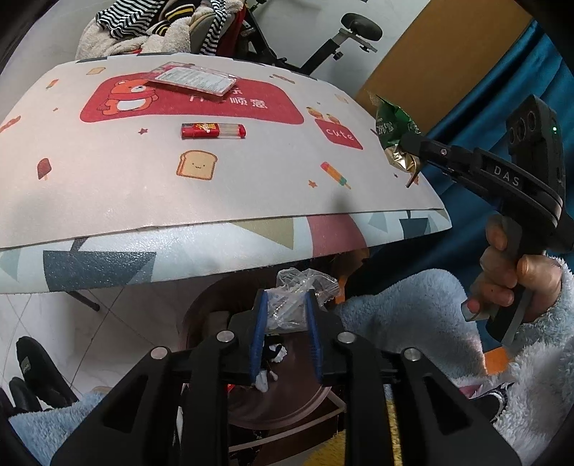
1. From this vantage point, how far off is the surface at (100, 187)?
6.0 in
2. Compute the depth of the surface at (140, 104) in camera coordinates.
8.7 in
3. Tell me how far into the scene the surface at (175, 166) sits, measured from the camera.
7.8 in
4. Quick one: the surface at (357, 364) nearer the lens than the surface at (380, 125)?
Yes
5. depth of the surface at (408, 176)
17.0 in
6. Say the depth of the surface at (116, 226).
5.8 in
